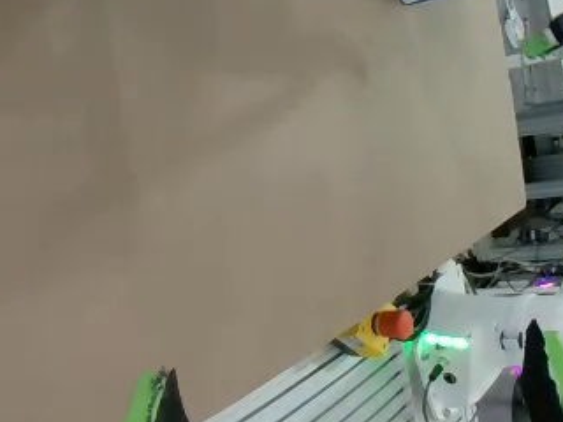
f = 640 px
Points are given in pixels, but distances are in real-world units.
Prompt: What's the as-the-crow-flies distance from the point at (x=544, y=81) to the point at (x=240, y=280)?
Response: 383.2 cm.

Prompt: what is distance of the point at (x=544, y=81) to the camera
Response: 382.6 cm.

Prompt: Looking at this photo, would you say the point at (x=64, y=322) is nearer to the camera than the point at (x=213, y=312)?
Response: Yes.

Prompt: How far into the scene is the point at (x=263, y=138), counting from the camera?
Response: 54.8 cm.

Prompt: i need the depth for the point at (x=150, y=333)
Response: 44.7 cm.

